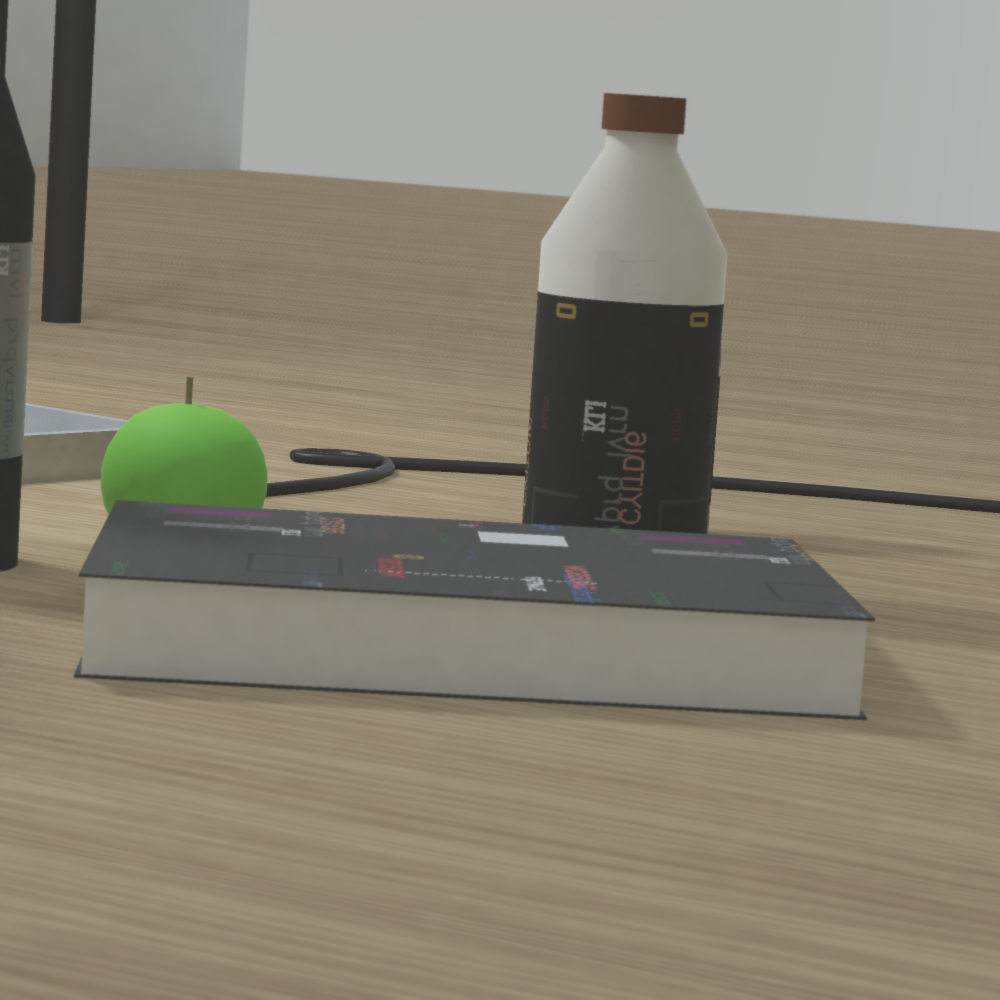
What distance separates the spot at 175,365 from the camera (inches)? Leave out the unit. 73.3
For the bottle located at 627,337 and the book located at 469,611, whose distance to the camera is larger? bottle
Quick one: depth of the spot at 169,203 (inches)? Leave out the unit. 170.4
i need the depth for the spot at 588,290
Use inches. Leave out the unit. 41.9
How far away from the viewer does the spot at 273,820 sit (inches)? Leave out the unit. 28.4
